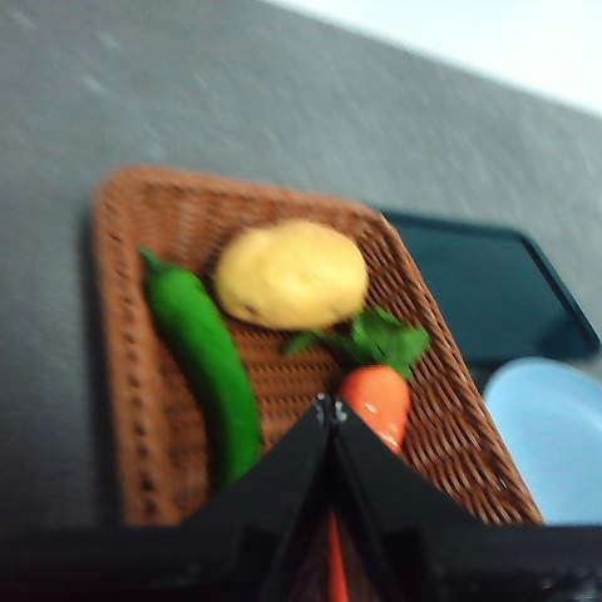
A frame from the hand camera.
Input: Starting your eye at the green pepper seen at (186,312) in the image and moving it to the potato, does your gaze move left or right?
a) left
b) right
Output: b
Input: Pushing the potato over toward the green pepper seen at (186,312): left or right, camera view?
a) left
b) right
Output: a
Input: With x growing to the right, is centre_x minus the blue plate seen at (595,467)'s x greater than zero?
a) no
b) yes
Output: a
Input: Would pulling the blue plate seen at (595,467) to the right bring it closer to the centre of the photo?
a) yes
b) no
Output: b
